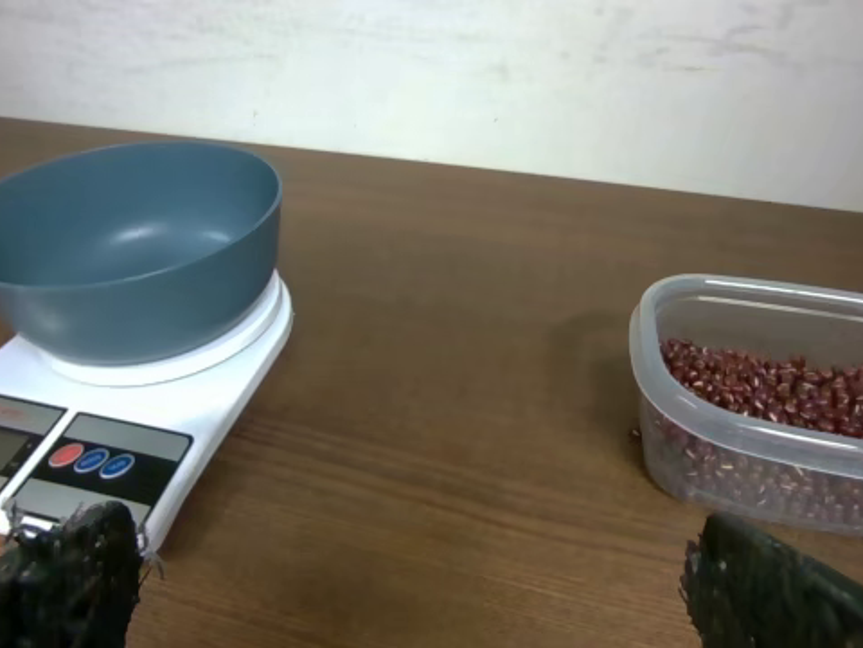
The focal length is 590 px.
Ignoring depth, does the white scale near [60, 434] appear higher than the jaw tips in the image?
Yes
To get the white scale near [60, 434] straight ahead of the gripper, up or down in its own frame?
Down
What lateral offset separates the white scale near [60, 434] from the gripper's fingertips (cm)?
Left by 18.1 cm
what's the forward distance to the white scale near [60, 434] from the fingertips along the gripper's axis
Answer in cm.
16.7 cm
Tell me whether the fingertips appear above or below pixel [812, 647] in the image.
Above
